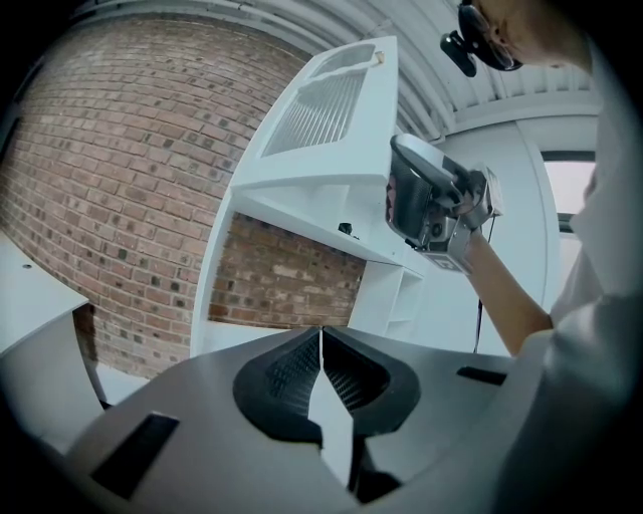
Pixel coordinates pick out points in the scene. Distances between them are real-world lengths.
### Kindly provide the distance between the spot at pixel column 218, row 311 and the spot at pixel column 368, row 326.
70.3 centimetres

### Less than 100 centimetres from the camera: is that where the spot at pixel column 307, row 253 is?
Yes

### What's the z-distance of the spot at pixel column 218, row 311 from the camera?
55.2 centimetres

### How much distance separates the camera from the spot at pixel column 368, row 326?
70.7 centimetres

